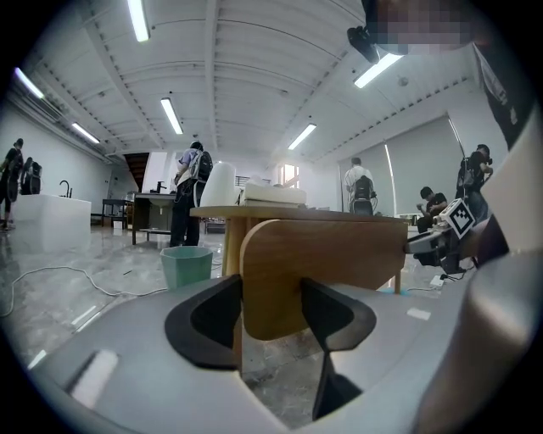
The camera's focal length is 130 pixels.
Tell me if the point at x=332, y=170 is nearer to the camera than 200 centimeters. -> No.
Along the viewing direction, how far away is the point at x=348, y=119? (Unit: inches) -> 96.9
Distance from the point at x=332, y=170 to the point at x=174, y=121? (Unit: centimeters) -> 490.7
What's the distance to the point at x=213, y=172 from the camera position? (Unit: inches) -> 10.4
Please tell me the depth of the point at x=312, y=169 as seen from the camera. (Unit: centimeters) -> 519.2
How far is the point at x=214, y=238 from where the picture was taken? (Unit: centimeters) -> 277.5
